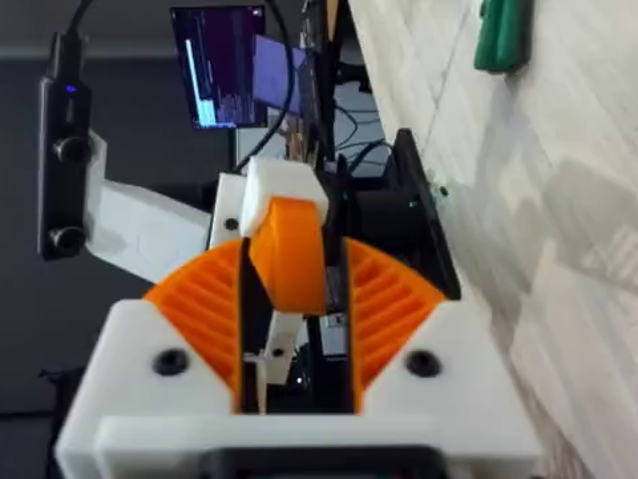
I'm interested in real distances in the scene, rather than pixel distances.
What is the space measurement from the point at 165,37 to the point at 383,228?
12.103 ft

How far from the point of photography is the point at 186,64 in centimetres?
219.2

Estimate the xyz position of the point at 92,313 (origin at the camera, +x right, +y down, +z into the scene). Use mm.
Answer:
(-1070, 349, 2231)

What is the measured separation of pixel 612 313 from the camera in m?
0.242

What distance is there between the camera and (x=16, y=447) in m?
1.796

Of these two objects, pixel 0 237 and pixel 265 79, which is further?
pixel 0 237

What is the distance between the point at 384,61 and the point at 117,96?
10.571 feet

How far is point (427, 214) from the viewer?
446 millimetres

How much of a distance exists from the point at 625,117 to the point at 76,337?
232.5 centimetres

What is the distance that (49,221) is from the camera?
309mm

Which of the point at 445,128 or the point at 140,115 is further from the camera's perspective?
the point at 140,115

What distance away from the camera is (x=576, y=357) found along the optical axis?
0.268m

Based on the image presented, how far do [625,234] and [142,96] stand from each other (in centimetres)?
357.5

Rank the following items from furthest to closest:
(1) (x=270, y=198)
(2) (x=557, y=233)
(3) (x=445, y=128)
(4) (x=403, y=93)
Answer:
(4) (x=403, y=93), (3) (x=445, y=128), (2) (x=557, y=233), (1) (x=270, y=198)

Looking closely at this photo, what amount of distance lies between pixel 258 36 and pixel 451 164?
1775mm

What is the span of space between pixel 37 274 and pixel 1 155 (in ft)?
3.252

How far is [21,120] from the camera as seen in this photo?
3.015 meters

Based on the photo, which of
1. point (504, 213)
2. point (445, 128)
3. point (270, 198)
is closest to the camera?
point (270, 198)

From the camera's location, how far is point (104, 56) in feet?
11.743

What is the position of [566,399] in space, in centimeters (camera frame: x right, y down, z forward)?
(13.5, 8.7, 27.6)

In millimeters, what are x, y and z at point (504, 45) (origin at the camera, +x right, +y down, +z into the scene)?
(110, -115, 296)

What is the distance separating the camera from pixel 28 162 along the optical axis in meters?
2.809
